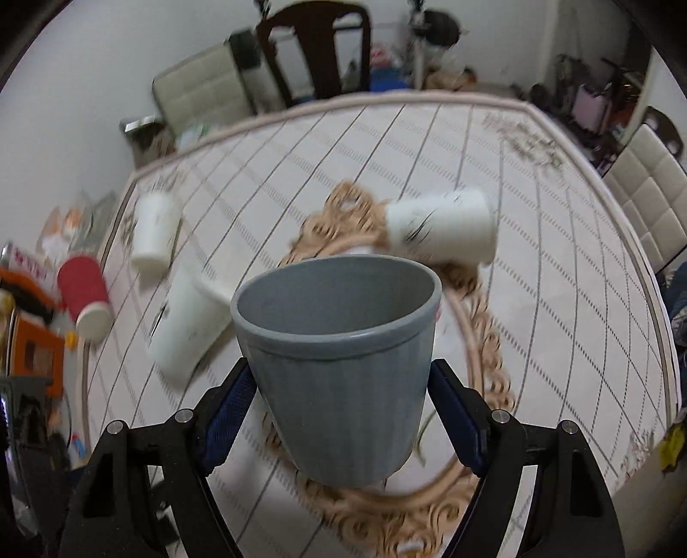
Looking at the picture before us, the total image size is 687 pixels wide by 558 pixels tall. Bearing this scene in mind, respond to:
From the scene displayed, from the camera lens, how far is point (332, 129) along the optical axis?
33.6 centimetres

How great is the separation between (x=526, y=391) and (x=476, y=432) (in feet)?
0.55

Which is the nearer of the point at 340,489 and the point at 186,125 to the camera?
the point at 340,489

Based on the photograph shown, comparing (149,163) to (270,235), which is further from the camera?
(149,163)

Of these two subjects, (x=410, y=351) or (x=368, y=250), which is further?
(x=368, y=250)

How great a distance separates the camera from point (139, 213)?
236 mm

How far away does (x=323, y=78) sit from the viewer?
742mm

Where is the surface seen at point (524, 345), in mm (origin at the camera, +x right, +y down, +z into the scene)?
(162, 48, 191)

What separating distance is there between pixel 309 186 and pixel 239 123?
25.4cm

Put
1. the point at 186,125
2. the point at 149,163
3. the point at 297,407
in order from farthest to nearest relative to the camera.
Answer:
1. the point at 186,125
2. the point at 149,163
3. the point at 297,407

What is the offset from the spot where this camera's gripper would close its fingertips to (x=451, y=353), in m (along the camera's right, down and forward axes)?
(0.088, 0.014, 0.070)

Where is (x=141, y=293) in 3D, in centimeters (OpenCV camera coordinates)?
(-25.0, 0.2, 26.3)

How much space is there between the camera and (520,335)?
0.20m

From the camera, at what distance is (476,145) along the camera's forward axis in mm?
299

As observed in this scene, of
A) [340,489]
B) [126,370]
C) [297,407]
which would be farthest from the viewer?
[126,370]

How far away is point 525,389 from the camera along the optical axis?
0.18 m

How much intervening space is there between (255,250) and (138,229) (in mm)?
149

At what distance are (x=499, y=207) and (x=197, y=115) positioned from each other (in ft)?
3.95

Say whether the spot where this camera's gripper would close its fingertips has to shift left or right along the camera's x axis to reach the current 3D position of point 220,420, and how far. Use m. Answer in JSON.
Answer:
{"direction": "left", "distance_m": 0.040}

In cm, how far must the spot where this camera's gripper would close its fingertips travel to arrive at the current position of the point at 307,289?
4.4

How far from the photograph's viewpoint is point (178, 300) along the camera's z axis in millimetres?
176

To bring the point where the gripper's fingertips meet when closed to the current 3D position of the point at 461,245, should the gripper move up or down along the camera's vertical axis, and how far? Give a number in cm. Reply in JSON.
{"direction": "up", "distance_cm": 7.2}

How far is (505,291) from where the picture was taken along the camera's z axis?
0.700 feet

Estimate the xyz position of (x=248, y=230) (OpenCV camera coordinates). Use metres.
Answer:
(-0.103, -0.067, 0.274)

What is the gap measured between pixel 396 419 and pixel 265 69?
209.8 cm

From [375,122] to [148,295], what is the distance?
15.38 inches

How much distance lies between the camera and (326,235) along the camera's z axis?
0.26m
